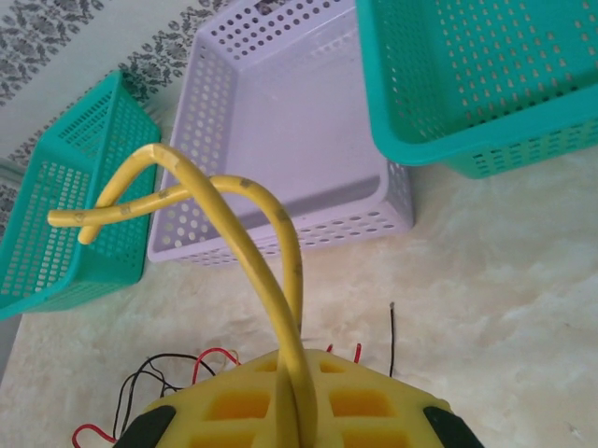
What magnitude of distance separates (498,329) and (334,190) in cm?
18.7

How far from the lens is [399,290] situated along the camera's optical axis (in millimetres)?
293

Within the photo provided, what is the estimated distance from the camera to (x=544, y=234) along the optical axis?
0.25 m

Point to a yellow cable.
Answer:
[293,246]

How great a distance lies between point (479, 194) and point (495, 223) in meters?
0.03

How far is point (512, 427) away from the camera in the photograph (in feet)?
0.73

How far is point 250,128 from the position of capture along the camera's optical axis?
0.48 m

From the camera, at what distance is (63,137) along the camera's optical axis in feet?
2.16

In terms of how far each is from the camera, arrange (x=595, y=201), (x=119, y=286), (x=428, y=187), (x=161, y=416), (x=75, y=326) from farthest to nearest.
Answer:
(x=75, y=326)
(x=119, y=286)
(x=428, y=187)
(x=595, y=201)
(x=161, y=416)

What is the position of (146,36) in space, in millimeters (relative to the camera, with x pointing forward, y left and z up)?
(521, 219, 274)

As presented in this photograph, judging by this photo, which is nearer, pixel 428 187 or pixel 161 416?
pixel 161 416

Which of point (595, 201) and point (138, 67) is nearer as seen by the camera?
point (595, 201)

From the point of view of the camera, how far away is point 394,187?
0.27m

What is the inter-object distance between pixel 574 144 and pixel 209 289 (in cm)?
35.7

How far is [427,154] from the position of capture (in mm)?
203

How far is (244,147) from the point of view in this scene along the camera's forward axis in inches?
18.63

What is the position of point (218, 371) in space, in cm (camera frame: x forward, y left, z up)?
(36.9, 8.2, -14.4)

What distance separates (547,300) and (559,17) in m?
0.23
